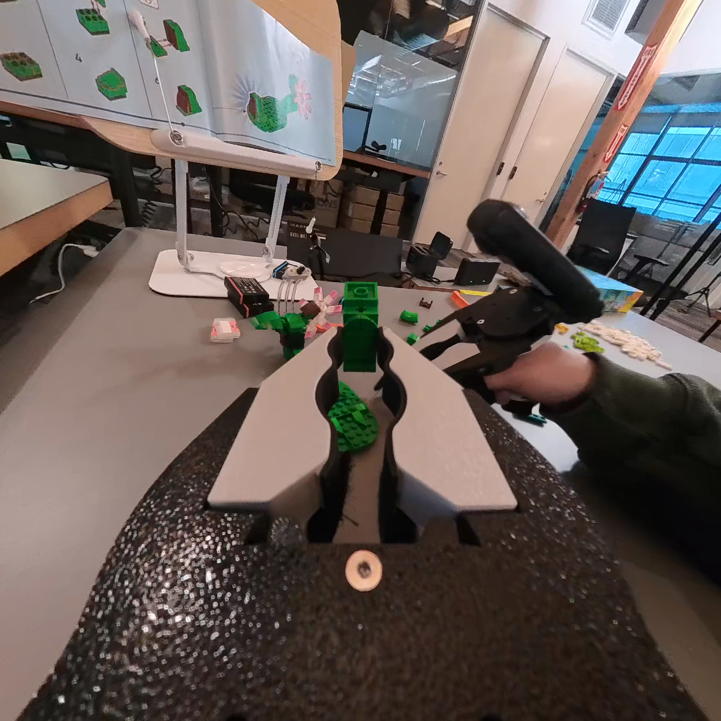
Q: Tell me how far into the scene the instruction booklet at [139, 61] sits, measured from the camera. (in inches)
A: approximately 10.8in
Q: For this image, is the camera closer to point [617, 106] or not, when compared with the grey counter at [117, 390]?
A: no
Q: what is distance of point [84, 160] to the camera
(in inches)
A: approximately 54.2in
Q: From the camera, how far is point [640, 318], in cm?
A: approximately 80.8cm
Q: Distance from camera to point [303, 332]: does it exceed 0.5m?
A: no
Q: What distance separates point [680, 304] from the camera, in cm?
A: approximately 480.3cm
